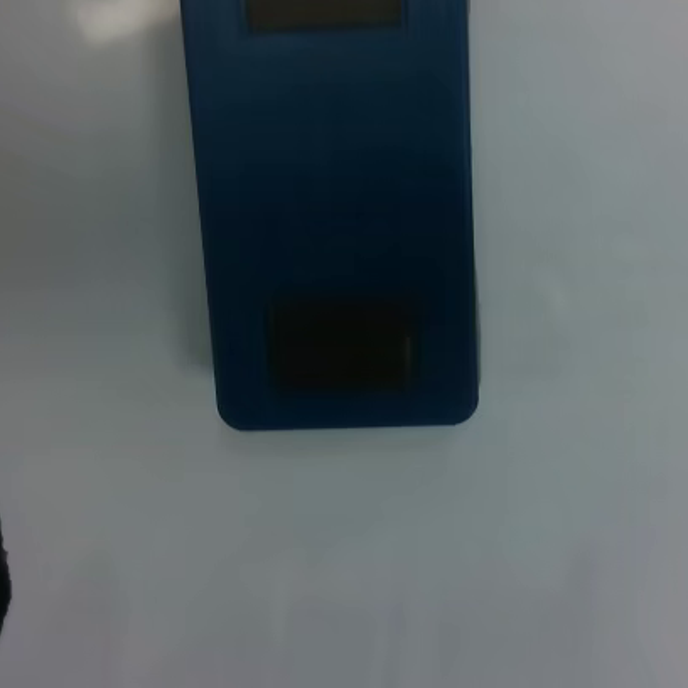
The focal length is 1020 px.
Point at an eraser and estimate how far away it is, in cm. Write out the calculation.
Pixel: (326, 150)
Edges: (194, 155), (469, 148)
Apparent span = sqrt((469 - 194)^2 + (155 - 148)^2) = 275 px
Actual span ≈ 5.3 cm
Distance from the camera = focal length * actual span / apparent span = 1020 * 5.3 / 275 = 19.7 cm
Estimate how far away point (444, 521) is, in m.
0.232
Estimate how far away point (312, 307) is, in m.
0.202
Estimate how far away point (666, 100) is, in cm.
21.6
